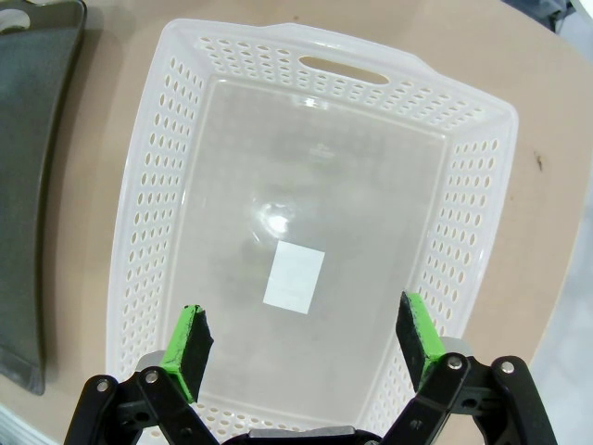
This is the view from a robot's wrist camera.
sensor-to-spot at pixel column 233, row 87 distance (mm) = 235
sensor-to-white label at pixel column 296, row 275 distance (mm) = 254
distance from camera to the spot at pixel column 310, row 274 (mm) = 254
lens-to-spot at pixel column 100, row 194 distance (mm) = 248
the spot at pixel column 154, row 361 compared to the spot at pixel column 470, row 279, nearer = spot at pixel column 154, row 361
